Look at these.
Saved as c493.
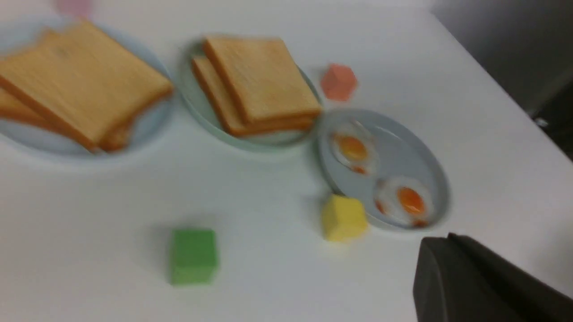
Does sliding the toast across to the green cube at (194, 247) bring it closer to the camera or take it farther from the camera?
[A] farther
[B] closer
[B]
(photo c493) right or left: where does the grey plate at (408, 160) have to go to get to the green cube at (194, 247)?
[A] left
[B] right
[A]
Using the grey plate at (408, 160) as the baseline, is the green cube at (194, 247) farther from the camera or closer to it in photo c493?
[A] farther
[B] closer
[B]
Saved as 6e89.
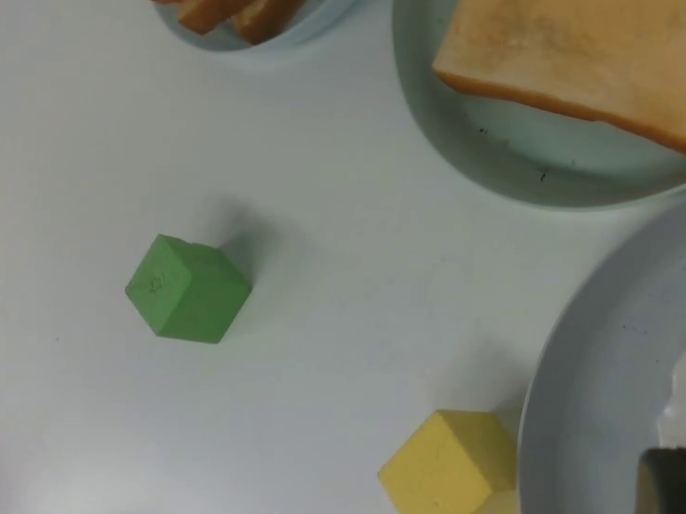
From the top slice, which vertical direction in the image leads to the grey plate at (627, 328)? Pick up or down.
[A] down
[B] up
[A]
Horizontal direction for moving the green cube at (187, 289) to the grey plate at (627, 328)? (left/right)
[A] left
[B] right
[B]
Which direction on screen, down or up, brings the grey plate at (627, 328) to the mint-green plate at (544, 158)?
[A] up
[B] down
[A]
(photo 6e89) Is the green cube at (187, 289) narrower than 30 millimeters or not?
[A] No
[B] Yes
[A]
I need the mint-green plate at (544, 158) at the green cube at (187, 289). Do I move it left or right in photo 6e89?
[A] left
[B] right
[A]
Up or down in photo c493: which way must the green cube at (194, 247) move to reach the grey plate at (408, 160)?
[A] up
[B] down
[A]
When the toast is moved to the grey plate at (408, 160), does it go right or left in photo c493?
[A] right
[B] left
[A]
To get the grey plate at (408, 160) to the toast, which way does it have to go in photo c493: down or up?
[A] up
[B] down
[A]
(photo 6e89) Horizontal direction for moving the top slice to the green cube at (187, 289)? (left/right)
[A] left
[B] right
[A]
